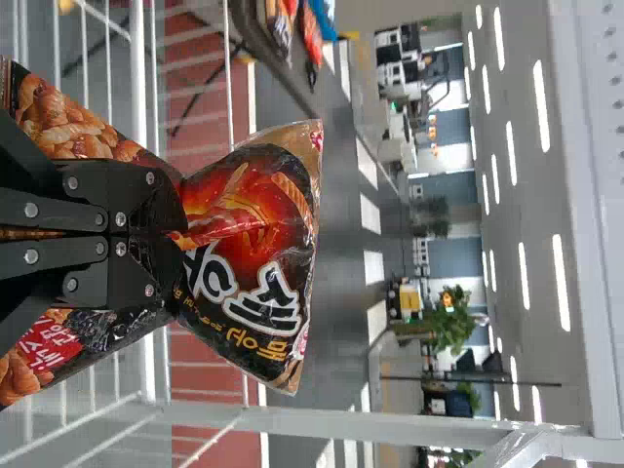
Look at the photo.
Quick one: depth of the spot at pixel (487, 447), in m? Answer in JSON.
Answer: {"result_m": 0.25}
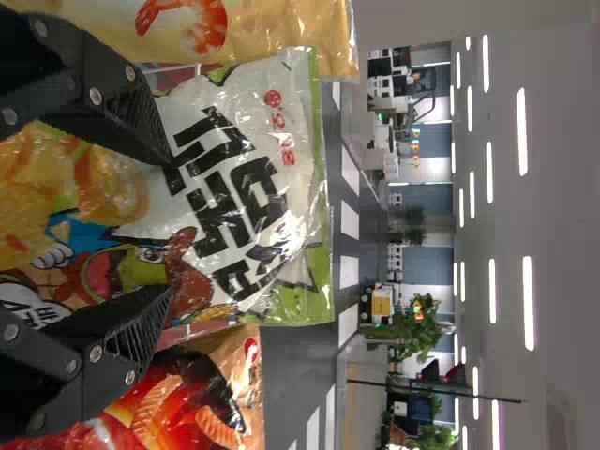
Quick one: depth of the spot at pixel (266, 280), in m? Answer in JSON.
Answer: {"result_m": 0.20}
